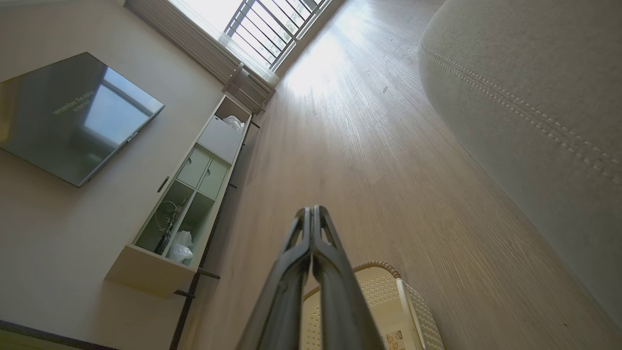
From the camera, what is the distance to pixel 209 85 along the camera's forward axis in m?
2.911

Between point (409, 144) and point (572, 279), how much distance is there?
1.598 ft

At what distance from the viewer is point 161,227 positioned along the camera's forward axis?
1.403 meters

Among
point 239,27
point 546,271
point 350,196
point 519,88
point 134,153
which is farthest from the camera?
point 239,27

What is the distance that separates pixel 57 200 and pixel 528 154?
1.916 m

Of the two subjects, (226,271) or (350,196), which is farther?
(226,271)

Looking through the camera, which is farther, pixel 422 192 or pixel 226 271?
pixel 226 271

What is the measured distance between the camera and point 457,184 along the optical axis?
0.555 m

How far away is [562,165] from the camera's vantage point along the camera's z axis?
0.167 metres

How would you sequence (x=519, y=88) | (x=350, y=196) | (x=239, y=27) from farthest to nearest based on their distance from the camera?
(x=239, y=27)
(x=350, y=196)
(x=519, y=88)

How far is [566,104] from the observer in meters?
0.158

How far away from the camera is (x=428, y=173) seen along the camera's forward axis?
63.4cm

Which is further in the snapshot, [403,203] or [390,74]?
[390,74]

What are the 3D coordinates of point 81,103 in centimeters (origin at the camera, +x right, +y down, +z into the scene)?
(-160.2, -49.6, 163.1)

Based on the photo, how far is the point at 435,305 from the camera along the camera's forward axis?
0.459 metres

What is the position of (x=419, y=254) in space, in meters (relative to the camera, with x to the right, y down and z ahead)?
(0.247, 0.183, 0.538)

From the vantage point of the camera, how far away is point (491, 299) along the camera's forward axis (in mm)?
398

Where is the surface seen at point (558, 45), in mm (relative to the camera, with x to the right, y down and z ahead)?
(189, -97, 172)

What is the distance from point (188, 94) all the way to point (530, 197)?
289.5 centimetres

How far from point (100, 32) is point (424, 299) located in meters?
3.309

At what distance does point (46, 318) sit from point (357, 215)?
1449 mm

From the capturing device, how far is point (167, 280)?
1243 millimetres

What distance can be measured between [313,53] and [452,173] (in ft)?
7.758
